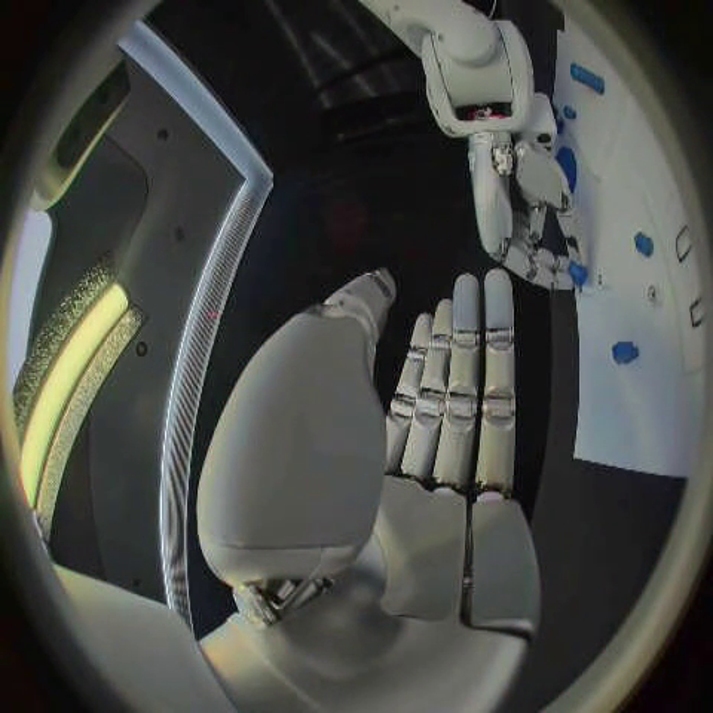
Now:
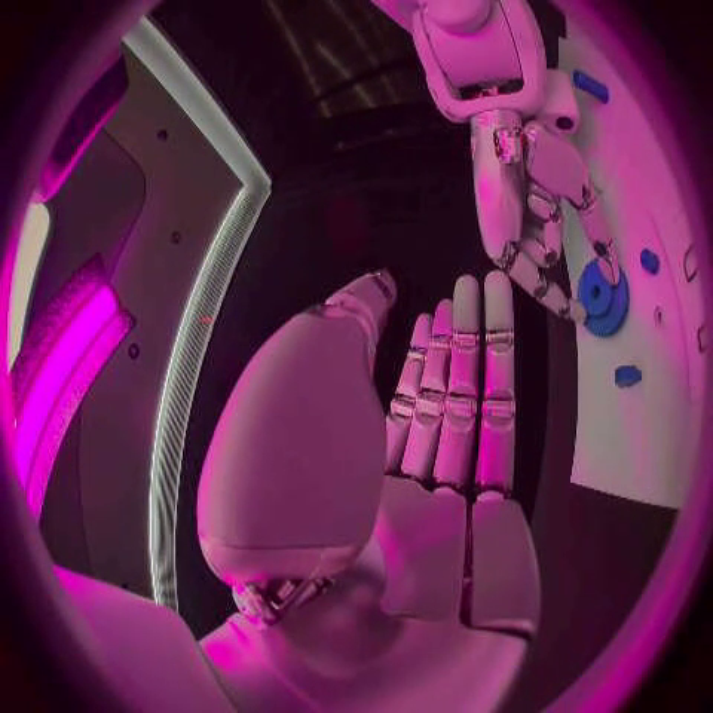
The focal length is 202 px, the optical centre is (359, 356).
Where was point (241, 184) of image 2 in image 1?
[243, 179]
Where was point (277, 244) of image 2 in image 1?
[280, 237]
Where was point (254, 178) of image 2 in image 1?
[256, 173]
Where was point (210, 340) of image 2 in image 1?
[216, 335]
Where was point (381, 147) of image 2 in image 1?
[382, 138]
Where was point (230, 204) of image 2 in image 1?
[233, 199]
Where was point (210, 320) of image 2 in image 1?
[216, 315]
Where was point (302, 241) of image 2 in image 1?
[305, 234]
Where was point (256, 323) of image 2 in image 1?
[262, 316]
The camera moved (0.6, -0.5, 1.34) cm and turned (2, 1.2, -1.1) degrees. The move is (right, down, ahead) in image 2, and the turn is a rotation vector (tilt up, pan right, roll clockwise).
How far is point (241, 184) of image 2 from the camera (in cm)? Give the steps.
Match in image 1: (243, 179)
Lens distortion: too large to triangulate
Depth by eye ≈ 113.1 cm
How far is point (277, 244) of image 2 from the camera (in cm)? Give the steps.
Match in image 1: (280, 237)
Lens distortion: too large to triangulate
Depth by eye ≈ 100.0 cm
